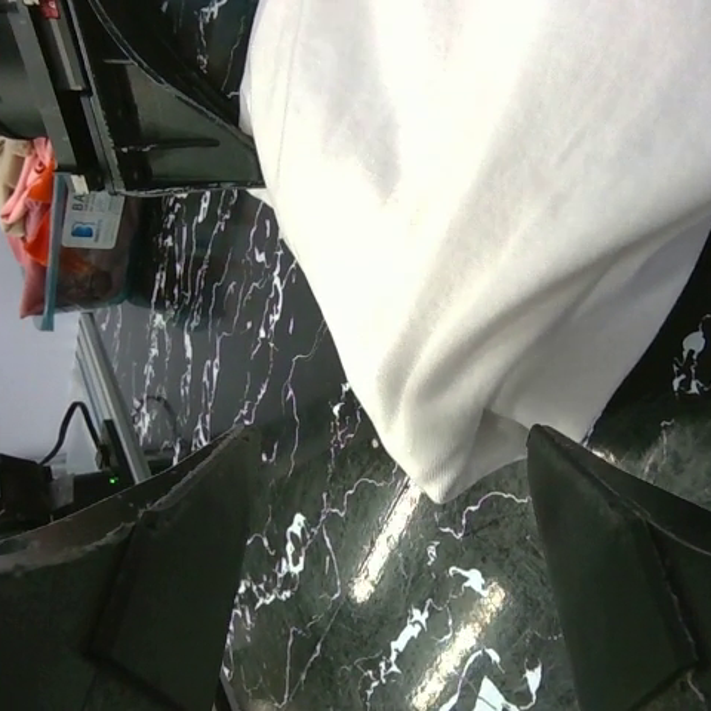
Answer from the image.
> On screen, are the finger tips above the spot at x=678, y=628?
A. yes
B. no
A.
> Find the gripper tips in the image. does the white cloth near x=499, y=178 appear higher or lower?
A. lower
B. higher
B.
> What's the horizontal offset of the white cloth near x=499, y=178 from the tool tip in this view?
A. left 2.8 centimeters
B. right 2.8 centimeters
B.
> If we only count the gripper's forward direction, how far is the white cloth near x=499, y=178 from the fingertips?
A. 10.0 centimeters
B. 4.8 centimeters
B.
